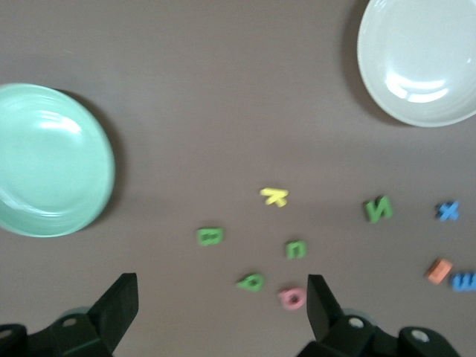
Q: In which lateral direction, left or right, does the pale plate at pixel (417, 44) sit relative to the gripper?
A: Right!
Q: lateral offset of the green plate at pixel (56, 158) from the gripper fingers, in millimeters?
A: It comes to 237 mm left.
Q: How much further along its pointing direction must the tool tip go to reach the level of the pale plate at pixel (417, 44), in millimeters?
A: Something like 213 mm.
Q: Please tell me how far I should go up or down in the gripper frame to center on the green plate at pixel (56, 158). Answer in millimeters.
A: Shift 74 mm up.
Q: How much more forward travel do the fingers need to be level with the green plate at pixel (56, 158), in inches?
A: It's 9.0 in.
